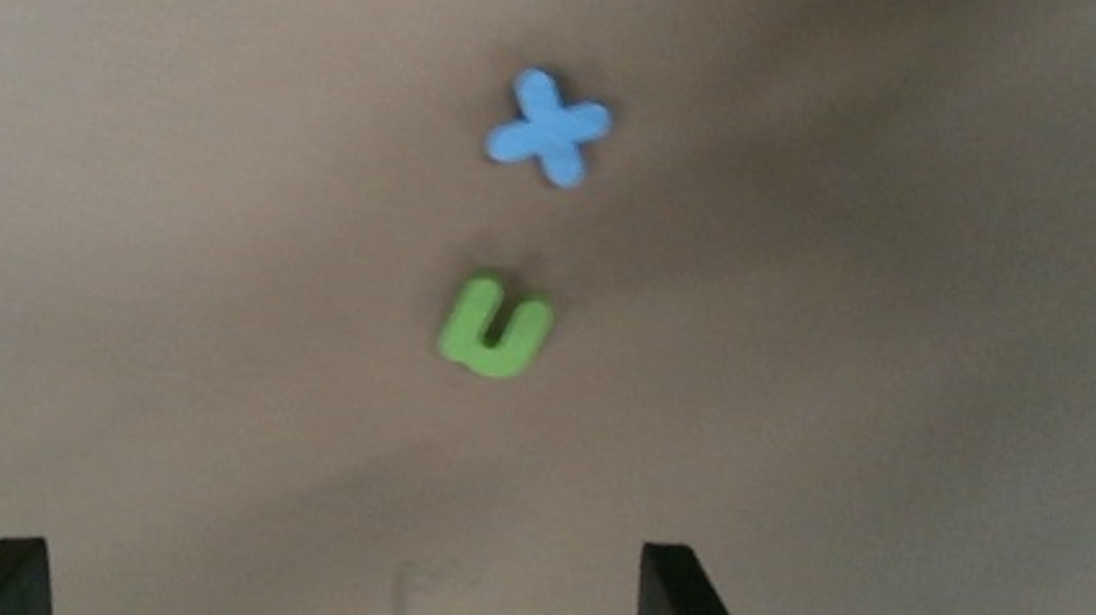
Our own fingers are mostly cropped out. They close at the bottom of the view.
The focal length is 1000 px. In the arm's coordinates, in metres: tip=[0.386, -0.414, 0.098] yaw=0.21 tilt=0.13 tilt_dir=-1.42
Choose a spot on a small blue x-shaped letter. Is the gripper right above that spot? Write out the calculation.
Small blue x-shaped letter: at (549, 135)
Where the gripper would land: (371, 366)
Gap right in the image: about 0.045 m
Gap up in the image: about 0.064 m
Image right, in the arm's axes = (cos(yaw), sin(yaw)) = (cos(0.21), sin(0.21)) = (0.978, 0.208)
Image up, in the arm's axes = (-sin(yaw), cos(yaw)) = (-0.208, 0.978)
Move = gap right * image right + gap up * image up = 0.045 * (0.978, 0.208) + 0.064 * (-0.208, 0.978) = (0.031, 0.072) m
Target = tip + move = (0.386, -0.414) + (0.031, 0.072) = (0.417, -0.342) m
Distance to move = sqrt(0.031^2 + 0.072^2) = 0.078 m
Lined up (within 0.02 m)? 0.078 >= 0.02, so no
